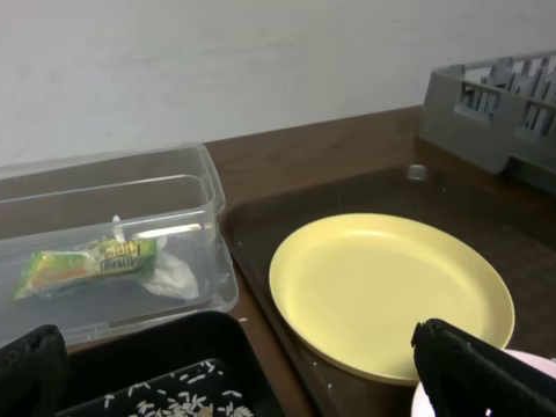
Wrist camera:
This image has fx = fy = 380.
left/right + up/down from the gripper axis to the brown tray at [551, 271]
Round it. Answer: Right by 28 centimetres, down by 12 centimetres
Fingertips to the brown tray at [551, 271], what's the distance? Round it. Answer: 36 centimetres
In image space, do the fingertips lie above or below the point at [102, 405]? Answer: Above
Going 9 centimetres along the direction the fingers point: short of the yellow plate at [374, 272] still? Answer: Yes
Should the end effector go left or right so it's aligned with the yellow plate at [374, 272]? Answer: Right
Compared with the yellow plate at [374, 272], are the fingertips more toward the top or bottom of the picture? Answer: Bottom
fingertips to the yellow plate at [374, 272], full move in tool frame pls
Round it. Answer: Right by 12 centimetres, down by 13 centimetres, forward by 21 centimetres
